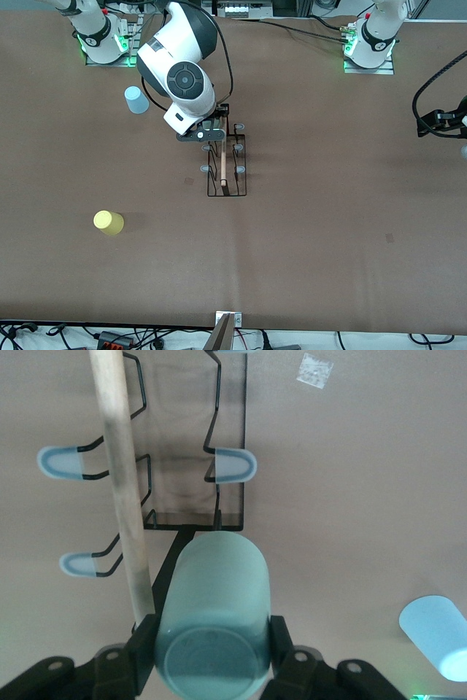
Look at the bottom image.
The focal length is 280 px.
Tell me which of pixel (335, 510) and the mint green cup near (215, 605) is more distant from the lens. Pixel (335, 510)
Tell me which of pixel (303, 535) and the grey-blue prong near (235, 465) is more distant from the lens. Pixel (303, 535)
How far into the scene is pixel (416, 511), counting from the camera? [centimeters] Roughly 33.2 cm
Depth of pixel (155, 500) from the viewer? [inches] Roughly 13.1 in
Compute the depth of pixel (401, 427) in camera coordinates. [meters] Roughly 0.292 m
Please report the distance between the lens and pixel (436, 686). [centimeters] Roughly 46.3 cm
